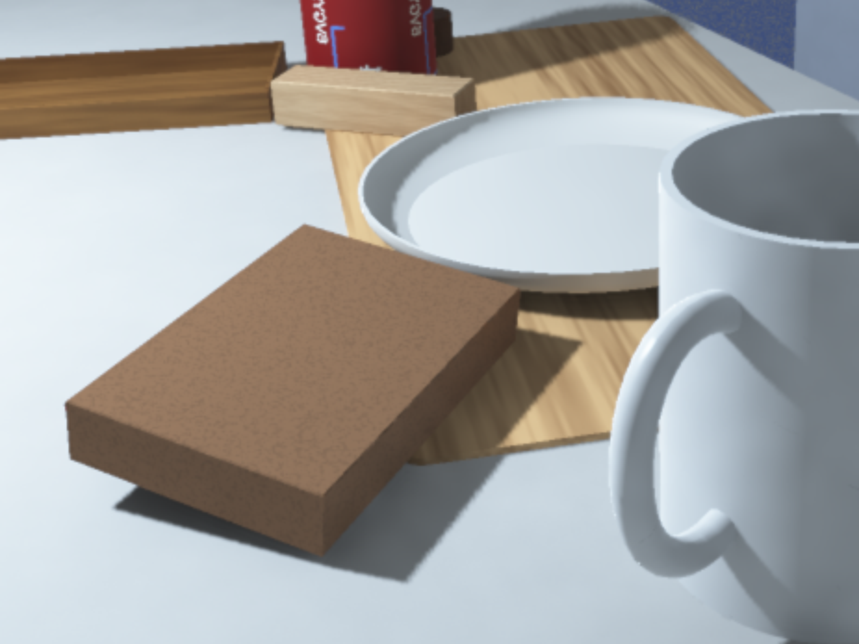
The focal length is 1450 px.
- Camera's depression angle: 28 deg
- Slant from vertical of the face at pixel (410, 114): 0 deg
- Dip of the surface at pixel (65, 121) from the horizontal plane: 90 deg
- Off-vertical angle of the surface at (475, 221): 90 deg
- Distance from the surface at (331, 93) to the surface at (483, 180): 0.108 m
